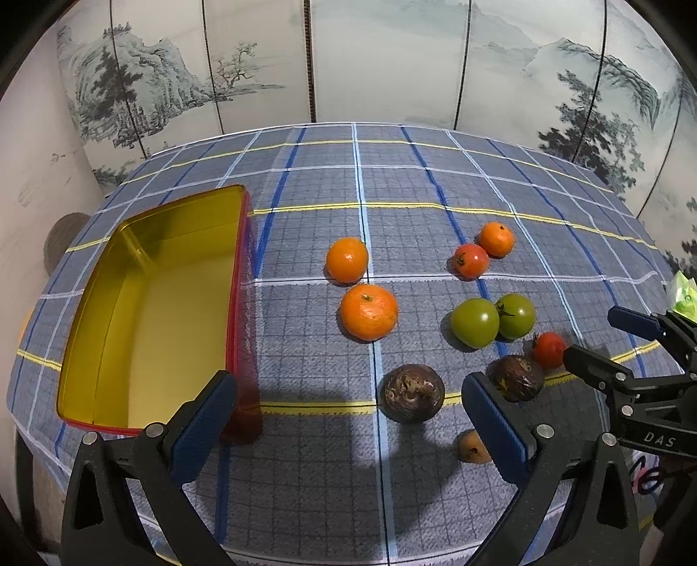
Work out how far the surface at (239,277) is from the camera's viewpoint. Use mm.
177 millimetres
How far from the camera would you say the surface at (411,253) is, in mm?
251 millimetres
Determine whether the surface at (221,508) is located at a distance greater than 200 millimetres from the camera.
no
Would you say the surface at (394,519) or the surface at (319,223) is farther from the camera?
the surface at (319,223)
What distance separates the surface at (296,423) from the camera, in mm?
158 millimetres
